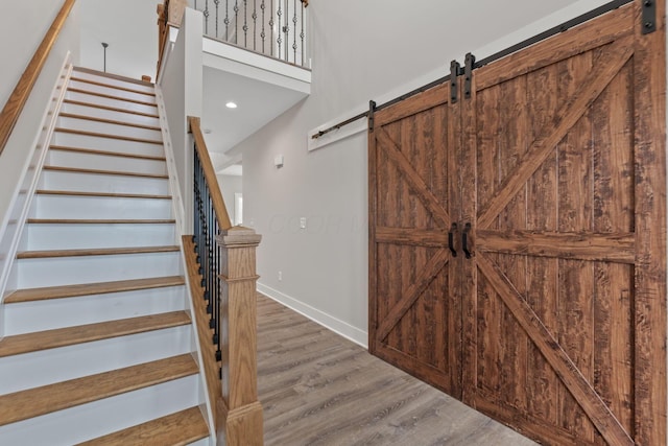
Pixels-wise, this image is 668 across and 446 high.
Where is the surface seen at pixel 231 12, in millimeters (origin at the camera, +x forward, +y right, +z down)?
(6109, -2093, -4292)

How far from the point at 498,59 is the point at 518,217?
3.17 feet

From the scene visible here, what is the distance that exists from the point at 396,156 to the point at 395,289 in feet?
3.60

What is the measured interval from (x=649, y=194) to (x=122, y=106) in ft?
14.7

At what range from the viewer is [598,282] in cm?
145

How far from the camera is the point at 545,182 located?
1626 mm

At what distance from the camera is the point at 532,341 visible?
1.67 meters

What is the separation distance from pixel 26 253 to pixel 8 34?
117cm

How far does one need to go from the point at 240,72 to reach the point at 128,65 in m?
4.67

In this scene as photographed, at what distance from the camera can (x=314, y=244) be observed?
11.7 ft

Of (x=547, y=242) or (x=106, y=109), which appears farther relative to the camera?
(x=106, y=109)

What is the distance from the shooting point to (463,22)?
6.58 ft

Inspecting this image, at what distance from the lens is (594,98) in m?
1.45

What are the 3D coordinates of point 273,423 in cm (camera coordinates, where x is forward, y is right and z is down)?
(177, -35, 118)

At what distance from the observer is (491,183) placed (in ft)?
6.08

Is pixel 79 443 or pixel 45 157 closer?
pixel 79 443

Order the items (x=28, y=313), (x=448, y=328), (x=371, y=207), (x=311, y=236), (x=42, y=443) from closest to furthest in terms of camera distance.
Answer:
(x=42, y=443), (x=28, y=313), (x=448, y=328), (x=371, y=207), (x=311, y=236)

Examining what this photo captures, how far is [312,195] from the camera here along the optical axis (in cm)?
359

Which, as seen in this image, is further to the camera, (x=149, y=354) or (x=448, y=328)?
(x=448, y=328)

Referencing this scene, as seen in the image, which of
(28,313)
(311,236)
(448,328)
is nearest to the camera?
(28,313)

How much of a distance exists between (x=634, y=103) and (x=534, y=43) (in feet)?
1.99

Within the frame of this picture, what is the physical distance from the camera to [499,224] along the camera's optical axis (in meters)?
1.81

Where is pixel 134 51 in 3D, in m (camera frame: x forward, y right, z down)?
(5.67, -3.78, -3.23)
